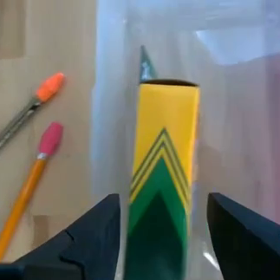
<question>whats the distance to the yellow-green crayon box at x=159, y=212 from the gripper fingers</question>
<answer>It's 0.6 centimeters.</answer>
